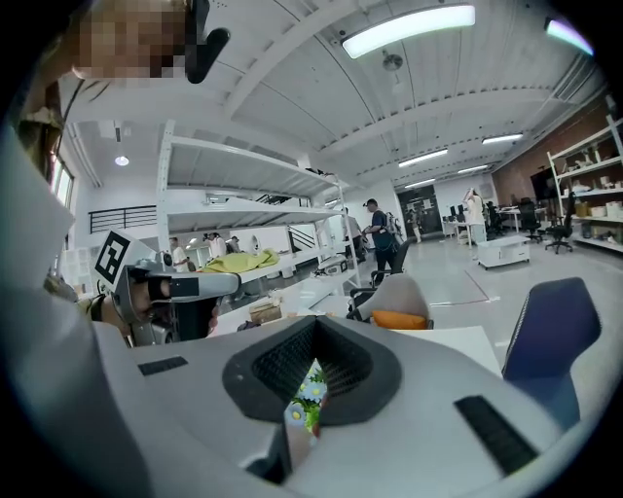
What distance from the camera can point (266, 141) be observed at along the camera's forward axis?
71.65 inches

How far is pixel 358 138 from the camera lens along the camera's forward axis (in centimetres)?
227.2

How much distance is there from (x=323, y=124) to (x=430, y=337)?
2777 mm

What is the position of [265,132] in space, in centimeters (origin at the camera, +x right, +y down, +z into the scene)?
(-66.4, -155.4, 170.4)

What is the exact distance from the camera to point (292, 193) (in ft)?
6.645

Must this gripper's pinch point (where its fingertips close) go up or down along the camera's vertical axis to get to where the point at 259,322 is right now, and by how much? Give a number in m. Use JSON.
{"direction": "down", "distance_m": 0.472}

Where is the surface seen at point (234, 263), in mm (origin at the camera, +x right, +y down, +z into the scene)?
(-537, 128, 927)

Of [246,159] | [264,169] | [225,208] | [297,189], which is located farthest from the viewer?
[297,189]

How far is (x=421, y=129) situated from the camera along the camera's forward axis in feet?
7.015

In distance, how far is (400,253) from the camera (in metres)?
1.093

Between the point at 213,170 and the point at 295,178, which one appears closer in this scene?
the point at 213,170

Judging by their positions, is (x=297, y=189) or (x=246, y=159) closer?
(x=246, y=159)

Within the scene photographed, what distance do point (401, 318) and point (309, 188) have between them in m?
1.814

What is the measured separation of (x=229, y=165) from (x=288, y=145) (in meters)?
1.459

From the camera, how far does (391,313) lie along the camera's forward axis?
0.854 m

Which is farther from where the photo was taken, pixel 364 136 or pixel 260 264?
pixel 364 136

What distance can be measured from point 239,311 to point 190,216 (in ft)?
2.975

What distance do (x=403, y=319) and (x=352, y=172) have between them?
4.361 m

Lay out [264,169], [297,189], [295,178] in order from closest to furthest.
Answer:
[264,169] → [295,178] → [297,189]

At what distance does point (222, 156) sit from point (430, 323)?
1.613 meters

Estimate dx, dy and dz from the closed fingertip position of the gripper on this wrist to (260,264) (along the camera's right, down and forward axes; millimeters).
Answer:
(-341, 77, 829)

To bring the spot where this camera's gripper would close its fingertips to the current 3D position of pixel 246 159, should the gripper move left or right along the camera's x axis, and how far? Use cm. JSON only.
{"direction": "left", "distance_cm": 49.5}

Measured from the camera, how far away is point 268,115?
5.185ft

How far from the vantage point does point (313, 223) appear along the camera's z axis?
7.733 feet

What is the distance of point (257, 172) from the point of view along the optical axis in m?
1.226

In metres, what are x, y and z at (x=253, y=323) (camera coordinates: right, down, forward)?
(-0.387, 0.515, 0.851)

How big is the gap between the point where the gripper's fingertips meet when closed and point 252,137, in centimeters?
232.0
